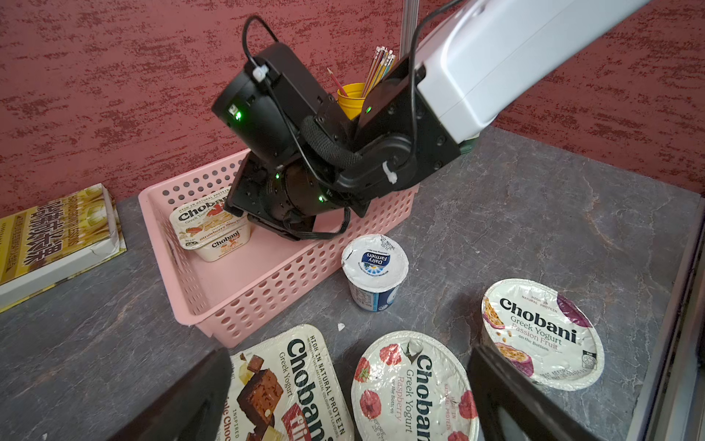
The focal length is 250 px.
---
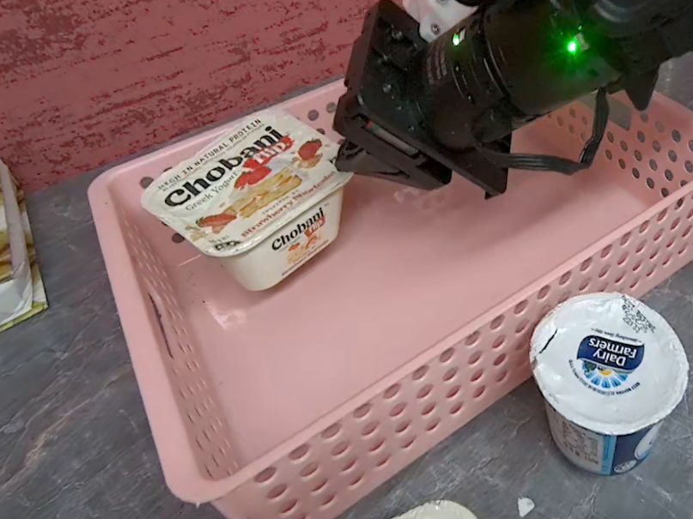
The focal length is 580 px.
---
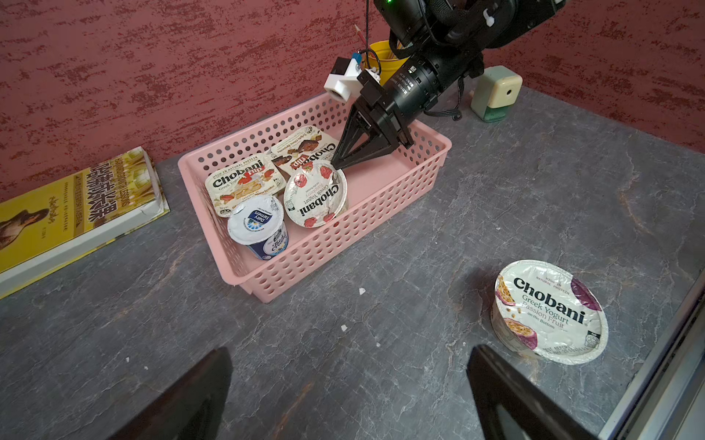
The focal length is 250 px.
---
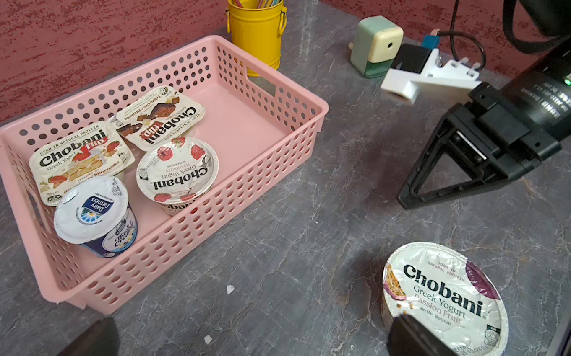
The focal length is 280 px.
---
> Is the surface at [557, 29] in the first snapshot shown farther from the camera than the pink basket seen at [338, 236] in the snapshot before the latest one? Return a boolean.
False
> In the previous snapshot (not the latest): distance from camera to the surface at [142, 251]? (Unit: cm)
38.7 centimetres
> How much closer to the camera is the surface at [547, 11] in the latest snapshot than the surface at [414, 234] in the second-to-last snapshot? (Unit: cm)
15.2 centimetres
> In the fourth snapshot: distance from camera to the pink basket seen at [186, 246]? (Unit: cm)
30.2 centimetres
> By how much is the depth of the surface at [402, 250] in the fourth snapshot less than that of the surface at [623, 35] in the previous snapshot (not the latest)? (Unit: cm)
19.6 centimetres
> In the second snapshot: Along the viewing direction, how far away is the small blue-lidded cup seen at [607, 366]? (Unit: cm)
25.8 centimetres
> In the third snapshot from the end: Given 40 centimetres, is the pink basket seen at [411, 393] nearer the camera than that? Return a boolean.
True
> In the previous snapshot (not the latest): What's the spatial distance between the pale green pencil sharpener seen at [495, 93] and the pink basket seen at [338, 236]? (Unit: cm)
40.8 centimetres
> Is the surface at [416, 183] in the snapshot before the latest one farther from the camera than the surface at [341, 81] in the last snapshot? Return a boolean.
False
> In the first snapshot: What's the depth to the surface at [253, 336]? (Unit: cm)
28.7 centimetres
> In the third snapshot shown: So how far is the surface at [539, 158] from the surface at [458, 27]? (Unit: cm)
31.4 centimetres
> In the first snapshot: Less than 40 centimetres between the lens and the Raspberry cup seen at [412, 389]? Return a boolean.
True
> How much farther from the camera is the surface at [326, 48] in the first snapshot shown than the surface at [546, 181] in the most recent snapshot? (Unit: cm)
21.3 centimetres
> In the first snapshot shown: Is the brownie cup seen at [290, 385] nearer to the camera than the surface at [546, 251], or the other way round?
The brownie cup seen at [290, 385]
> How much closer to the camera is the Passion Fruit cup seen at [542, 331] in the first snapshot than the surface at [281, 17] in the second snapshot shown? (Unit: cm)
39.0 centimetres
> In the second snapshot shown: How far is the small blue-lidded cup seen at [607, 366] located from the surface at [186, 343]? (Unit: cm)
25.8 centimetres
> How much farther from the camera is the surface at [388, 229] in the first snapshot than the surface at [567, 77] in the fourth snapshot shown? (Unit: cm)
16.5 centimetres
